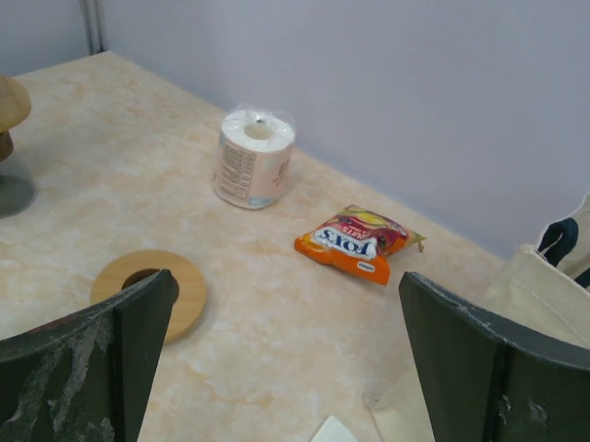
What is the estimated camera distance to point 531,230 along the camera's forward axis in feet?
1.997

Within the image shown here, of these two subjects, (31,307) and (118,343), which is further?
(31,307)

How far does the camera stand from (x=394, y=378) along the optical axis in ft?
1.448

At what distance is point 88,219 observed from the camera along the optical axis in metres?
0.499

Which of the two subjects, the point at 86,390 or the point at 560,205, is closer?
the point at 86,390

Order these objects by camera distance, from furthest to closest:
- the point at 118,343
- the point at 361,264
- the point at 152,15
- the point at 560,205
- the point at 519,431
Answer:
the point at 152,15 → the point at 560,205 → the point at 361,264 → the point at 118,343 → the point at 519,431

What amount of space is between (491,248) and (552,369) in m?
0.658

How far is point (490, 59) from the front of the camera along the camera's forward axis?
515 millimetres

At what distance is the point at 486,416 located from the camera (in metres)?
0.084

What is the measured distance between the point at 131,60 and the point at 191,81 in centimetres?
15.6

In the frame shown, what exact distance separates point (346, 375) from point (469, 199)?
37.3 cm

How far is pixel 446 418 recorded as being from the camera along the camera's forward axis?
10.6cm

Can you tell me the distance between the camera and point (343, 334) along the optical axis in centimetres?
46.8

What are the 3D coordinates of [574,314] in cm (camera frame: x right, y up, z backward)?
(17.3, -5.8, -23.2)

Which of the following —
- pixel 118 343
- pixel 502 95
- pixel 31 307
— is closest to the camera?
pixel 118 343

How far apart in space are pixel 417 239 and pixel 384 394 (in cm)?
24.5

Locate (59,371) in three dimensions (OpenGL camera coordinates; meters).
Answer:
(-0.047, -0.030, -0.075)

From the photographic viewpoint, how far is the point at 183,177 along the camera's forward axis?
23.56 inches

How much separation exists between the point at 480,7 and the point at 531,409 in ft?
1.830

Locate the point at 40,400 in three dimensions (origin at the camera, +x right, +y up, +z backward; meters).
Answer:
(-0.047, -0.033, -0.070)

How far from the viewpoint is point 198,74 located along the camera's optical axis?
2.508ft

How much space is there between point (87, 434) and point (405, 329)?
460mm

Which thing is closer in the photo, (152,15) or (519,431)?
(519,431)
